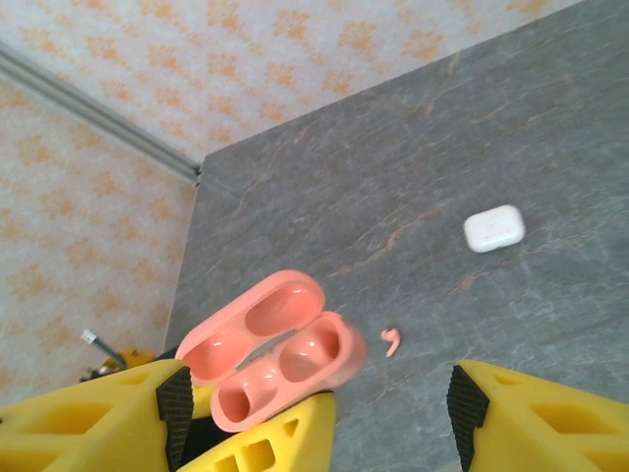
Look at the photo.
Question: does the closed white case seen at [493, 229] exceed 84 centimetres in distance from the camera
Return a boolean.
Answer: false

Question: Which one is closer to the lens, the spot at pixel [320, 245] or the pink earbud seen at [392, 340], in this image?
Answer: the pink earbud seen at [392, 340]

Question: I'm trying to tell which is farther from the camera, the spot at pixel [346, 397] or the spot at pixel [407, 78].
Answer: the spot at pixel [407, 78]

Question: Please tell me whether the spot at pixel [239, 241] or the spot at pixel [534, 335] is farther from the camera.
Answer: the spot at pixel [239, 241]

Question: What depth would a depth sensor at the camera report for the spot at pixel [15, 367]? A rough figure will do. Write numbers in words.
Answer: fifty-eight centimetres

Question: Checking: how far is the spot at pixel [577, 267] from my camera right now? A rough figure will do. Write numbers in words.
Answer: thirty-seven centimetres

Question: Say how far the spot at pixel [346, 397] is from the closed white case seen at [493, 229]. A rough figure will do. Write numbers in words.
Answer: twenty-six centimetres

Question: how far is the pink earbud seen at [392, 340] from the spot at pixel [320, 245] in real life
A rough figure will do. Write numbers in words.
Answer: eighteen centimetres

